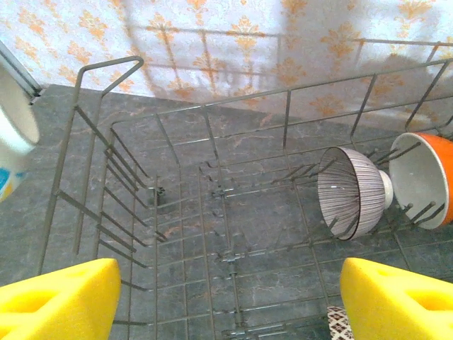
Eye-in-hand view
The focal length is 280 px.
sideways offset the orange bowl @ (425, 180) vs gripper
Round it. Write numbers in words. Ten inches to the right.
How far am I from the held bowl @ (14, 134), measured at the fingertips? Round it. Write numbers in words. Five inches.
Does the striped bowl @ (350, 191) lie left or right of the jaws? Right.
